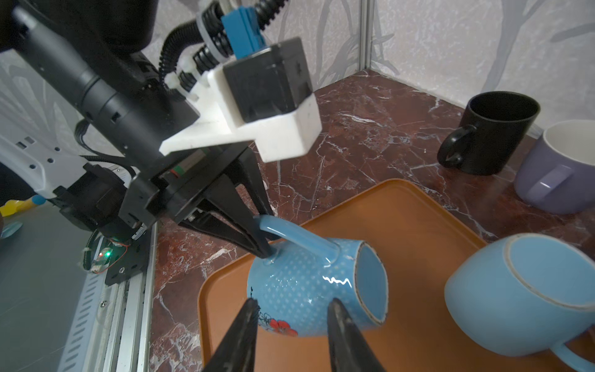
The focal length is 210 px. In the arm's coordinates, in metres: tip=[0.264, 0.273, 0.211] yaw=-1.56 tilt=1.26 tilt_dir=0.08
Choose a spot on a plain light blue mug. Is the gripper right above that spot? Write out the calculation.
Plain light blue mug: pixel (519, 293)
Going straight down, the gripper lands at: (324, 368)
Error right in the picture ≈ 0.161 m
Error up in the picture ≈ 0.026 m
Picture right, in the arm's axes = (cos(yaw), sin(yaw)) = (cos(-1.56), sin(-1.56)) = (0.011, -1.000)
Picture up, in the arm's axes = (-sin(yaw), cos(yaw)) = (1.000, 0.011)
Move = error right × picture right + error up × picture up = 0.161 × (0.011, -1.000) + 0.026 × (1.000, 0.011) = (0.028, -0.161) m
Target = tip + move = (0.264, 0.273) + (0.028, -0.161) = (0.292, 0.112) m
Length of the move = √(0.028² + (-0.161)²) = 0.163 m
Lined up (within 0.02 m)? 0.163 ≥ 0.02, so no
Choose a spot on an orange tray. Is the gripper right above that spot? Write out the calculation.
Orange tray: pixel (422, 242)
Going straight down, the gripper lands at: (324, 368)
Error right in the picture ≈ 0.155 m
Error up in the picture ≈ 0.125 m
Picture right, in the arm's axes = (cos(yaw), sin(yaw)) = (cos(-1.56), sin(-1.56)) = (0.011, -1.000)
Picture up, in the arm's axes = (-sin(yaw), cos(yaw)) = (1.000, 0.011)
Move = error right × picture right + error up × picture up = 0.155 × (0.011, -1.000) + 0.125 × (1.000, 0.011) = (0.127, -0.154) m
Target = tip + move = (0.264, 0.273) + (0.127, -0.154) = (0.391, 0.119) m
Length of the move = √(0.127² + (-0.154)²) = 0.200 m
Lined up (within 0.02 m)? 0.200 ≥ 0.02, so no
